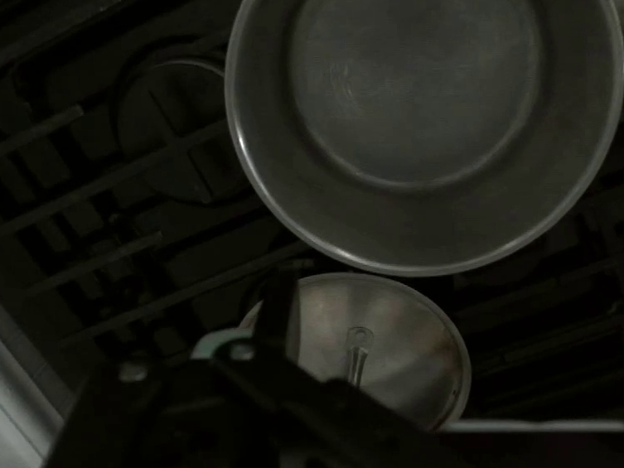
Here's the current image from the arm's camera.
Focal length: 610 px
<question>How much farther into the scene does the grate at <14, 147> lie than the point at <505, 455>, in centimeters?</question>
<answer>35.4 cm</answer>
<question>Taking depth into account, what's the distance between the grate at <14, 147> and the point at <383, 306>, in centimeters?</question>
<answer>28.9 cm</answer>
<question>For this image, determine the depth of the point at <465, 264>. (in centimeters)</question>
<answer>32.1 cm</answer>
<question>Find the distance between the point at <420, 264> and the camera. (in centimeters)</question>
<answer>33.0 cm</answer>
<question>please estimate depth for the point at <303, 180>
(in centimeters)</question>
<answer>36.7 cm</answer>
